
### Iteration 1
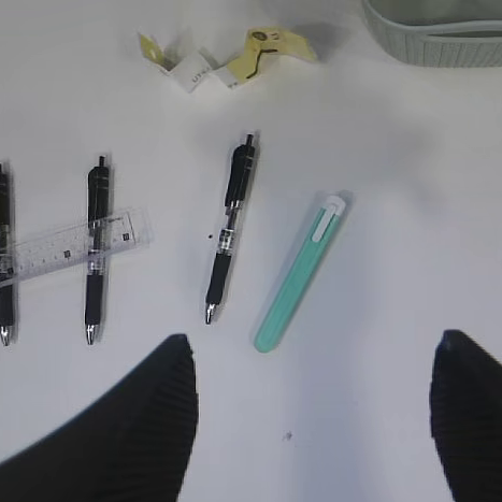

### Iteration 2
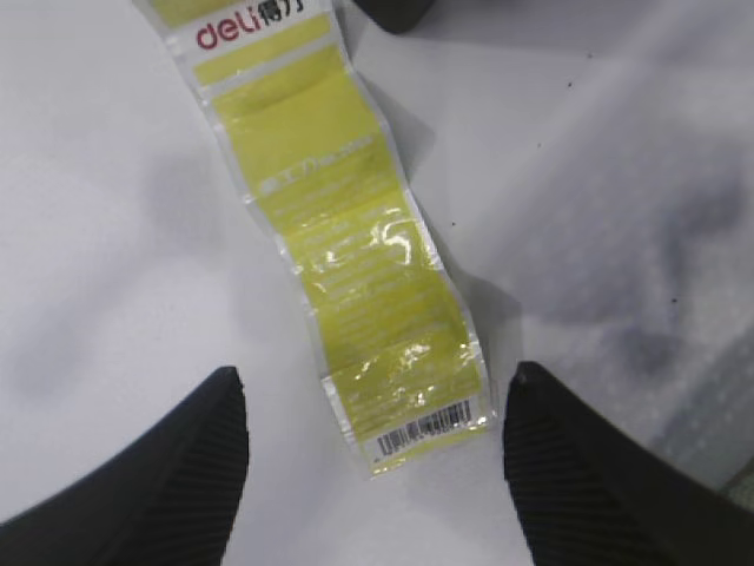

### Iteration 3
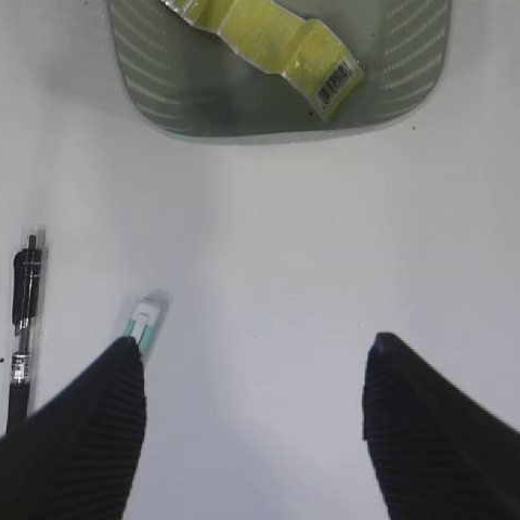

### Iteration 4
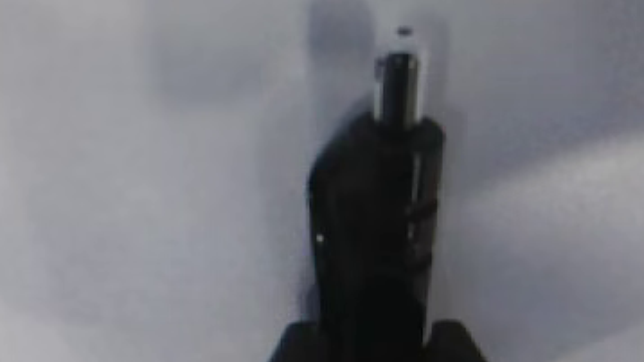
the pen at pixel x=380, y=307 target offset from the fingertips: right: 0.1 cm; up: 1.3 cm; back: 0.9 cm
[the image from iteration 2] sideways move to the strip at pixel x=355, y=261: left: 0.4 cm
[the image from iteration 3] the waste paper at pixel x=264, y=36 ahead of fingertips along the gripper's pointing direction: 23.9 cm
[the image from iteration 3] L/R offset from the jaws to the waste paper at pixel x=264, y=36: right: 1.4 cm
